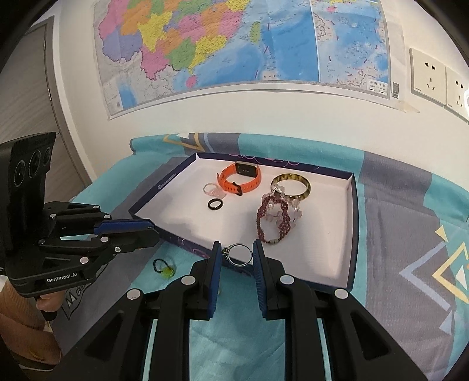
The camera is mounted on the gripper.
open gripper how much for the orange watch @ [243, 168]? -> Roughly 69mm.
